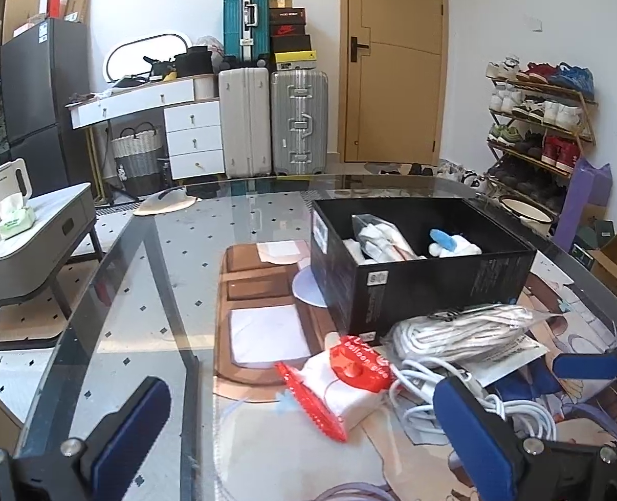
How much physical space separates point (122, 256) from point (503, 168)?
1996 millimetres

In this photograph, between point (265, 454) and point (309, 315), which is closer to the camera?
point (265, 454)

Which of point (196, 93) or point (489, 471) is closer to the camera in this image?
point (489, 471)

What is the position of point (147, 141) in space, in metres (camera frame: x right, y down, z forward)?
(-1.017, -0.723, 1.739)

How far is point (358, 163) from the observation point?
8.245ft

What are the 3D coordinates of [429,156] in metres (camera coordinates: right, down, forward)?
(1.085, -0.871, 2.614)

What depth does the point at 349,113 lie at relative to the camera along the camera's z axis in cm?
232.4

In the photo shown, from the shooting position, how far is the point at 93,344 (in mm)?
223

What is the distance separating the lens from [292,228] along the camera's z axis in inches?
16.63

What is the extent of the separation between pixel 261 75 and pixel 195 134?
1.762 ft

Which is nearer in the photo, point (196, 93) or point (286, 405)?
point (286, 405)

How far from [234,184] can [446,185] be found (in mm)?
456

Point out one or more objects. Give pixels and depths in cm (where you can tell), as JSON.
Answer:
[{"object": "grey side table", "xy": [19, 255]}, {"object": "black box", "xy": [423, 275], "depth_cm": 20.4}, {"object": "red-and-white pack", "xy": [346, 383], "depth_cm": 17.3}, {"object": "shoe rack", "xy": [541, 122], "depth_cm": 118.5}]

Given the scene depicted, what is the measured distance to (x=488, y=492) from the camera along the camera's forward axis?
0.186ft

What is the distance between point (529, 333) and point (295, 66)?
197.6 cm

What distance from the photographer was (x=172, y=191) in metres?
0.584

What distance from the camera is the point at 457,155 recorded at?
2349 millimetres

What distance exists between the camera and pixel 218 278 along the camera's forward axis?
0.307 meters
